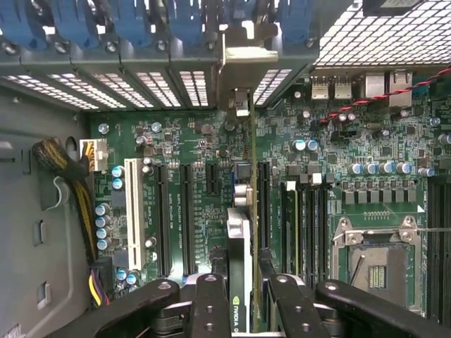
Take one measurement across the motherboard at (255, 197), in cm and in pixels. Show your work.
Actual size ≈ 27.5 cm
Opposite edges: (95, 197), (428, 197)
Size in pixels = 428 − 95 = 333 px
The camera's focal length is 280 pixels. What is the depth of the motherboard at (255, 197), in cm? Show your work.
Depth = focal length × actual size / size in pixels = 280 × 27.5 / 333 = 23.1 cm
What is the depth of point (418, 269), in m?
0.232
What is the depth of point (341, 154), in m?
0.227
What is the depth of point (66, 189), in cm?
17.9
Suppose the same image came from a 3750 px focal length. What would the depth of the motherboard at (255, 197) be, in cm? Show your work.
Depth = focal length × actual size / size in pixels = 3750 × 27.5 / 333 = 309.7 cm
